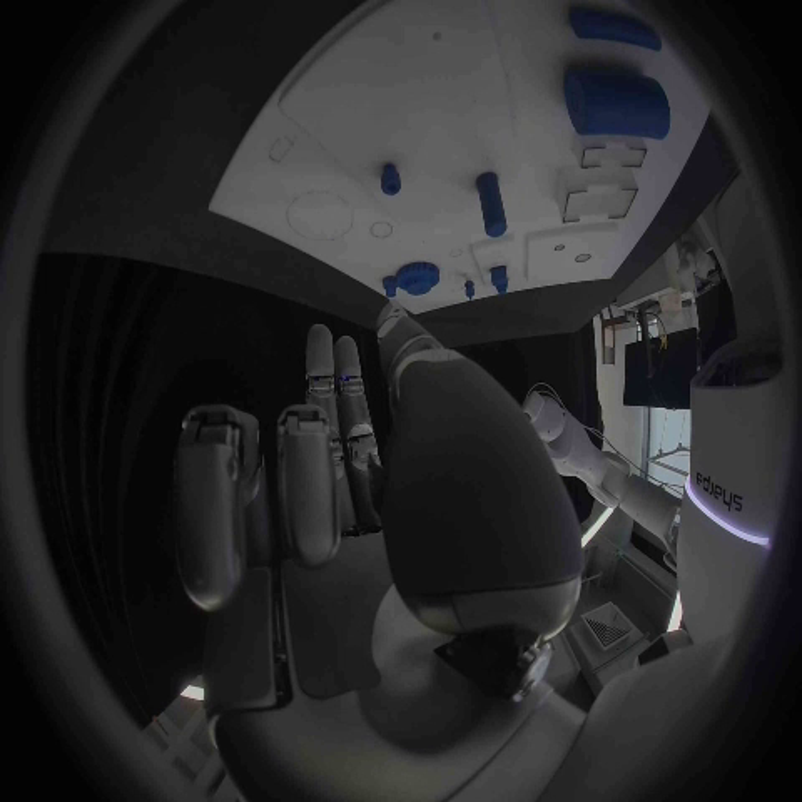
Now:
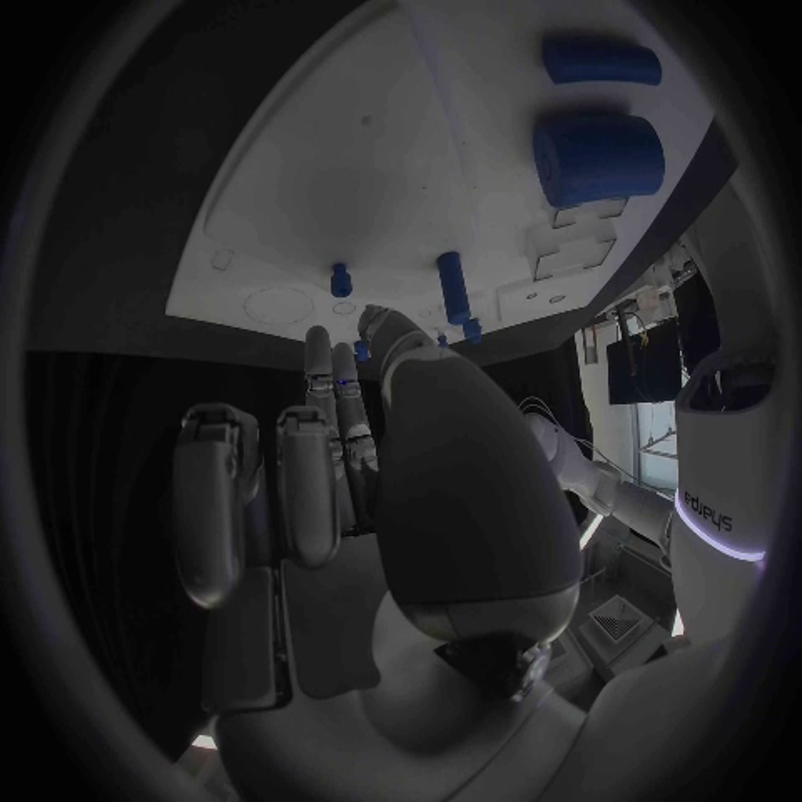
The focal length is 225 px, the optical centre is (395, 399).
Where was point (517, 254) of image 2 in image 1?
[547, 196]
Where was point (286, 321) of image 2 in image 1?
[323, 237]
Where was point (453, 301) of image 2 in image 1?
[492, 212]
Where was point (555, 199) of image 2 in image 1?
[582, 127]
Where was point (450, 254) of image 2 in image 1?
[489, 175]
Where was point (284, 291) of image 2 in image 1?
[330, 198]
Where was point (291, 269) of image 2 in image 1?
[345, 164]
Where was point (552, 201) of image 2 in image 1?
[579, 129]
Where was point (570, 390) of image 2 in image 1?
[585, 383]
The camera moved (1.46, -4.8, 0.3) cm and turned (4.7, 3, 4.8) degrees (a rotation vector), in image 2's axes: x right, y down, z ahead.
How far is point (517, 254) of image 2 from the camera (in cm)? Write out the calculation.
Match in image 1: (547, 196)
Lens distortion: too large to triangulate
Depth by eye ≈ 16.3 cm
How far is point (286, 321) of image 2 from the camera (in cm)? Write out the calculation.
Match in image 1: (323, 237)
Lens distortion: too large to triangulate
Depth by eye ≈ 20.8 cm
